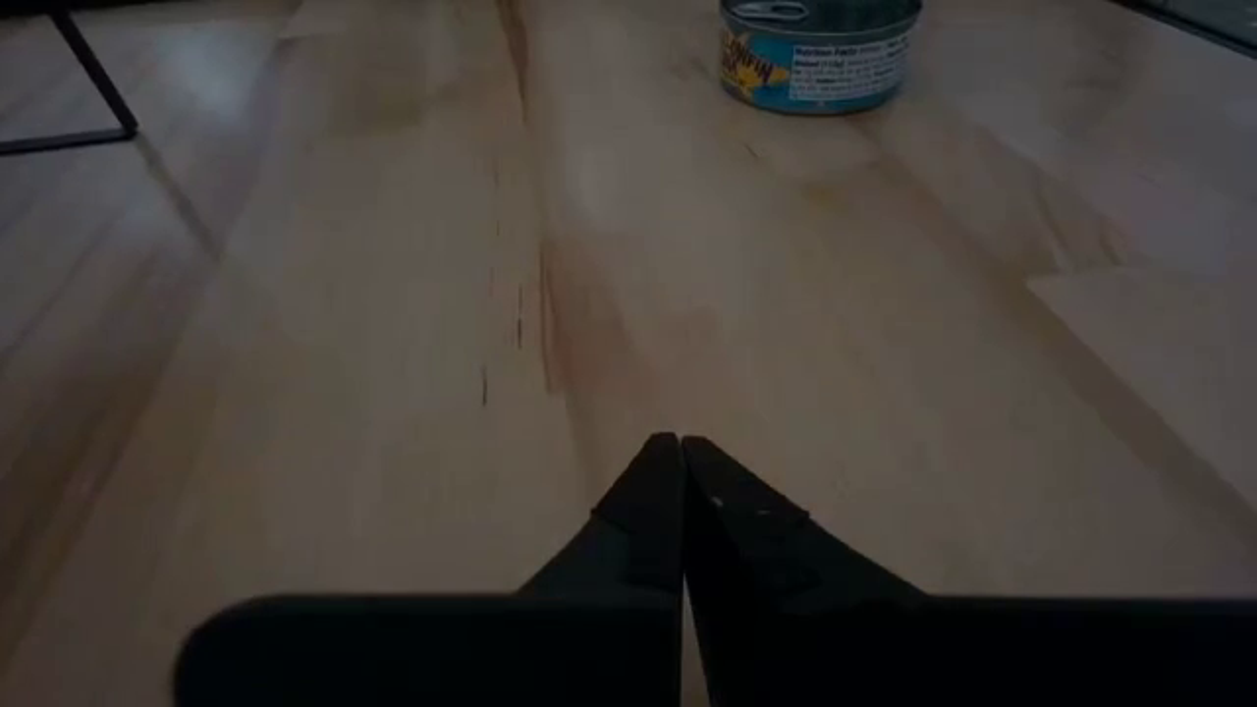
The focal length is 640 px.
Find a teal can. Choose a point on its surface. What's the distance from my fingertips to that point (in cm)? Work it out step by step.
Where the fingertips would meet: at (691, 471), depth ≈ 11.0 cm
Teal can: at (819, 48), depth ≈ 25.1 cm
Ahead = object depth - fingertip depth = 25.1 - 11.0 = 14.1 cm
Right of the fingertips ≈ 6.4 cm
Down from the fingertips ≈ -14.3 cm
Straight-line distance = sqrt(ahead^2 + right^2 + down^2) = sqrt(14.1^2 + 6.4^2 + (-14.3)^2) = 21.1 cm
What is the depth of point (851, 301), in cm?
18.5
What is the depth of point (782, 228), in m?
0.21
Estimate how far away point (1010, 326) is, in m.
0.17
